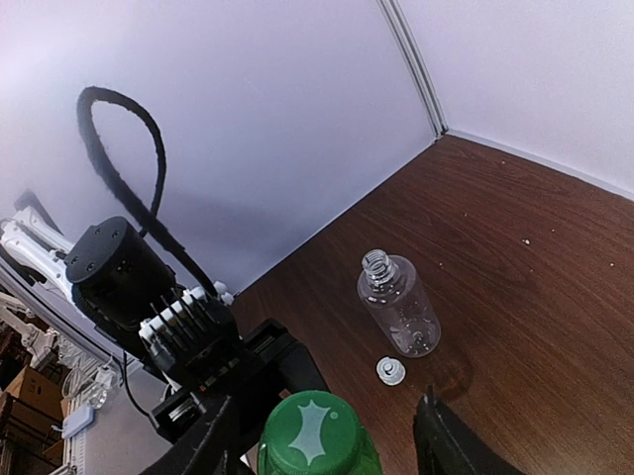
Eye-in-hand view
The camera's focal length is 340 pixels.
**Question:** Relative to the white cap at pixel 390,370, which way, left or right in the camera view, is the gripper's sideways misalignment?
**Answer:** left

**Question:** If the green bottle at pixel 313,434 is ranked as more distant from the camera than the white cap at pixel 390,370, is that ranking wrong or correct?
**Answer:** wrong

